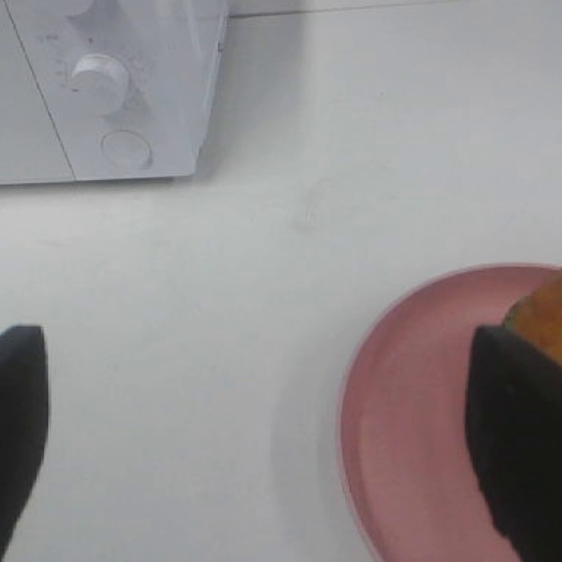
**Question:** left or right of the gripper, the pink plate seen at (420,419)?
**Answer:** right

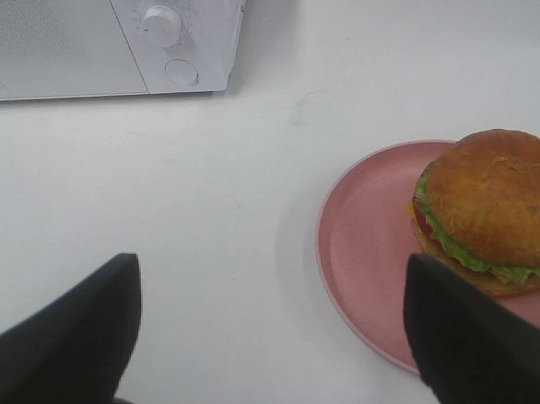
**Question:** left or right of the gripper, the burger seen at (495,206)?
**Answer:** right

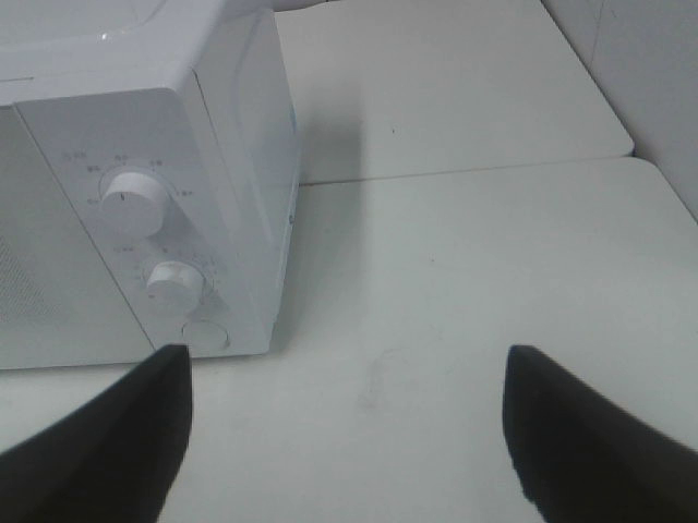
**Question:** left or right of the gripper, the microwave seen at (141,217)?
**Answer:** left

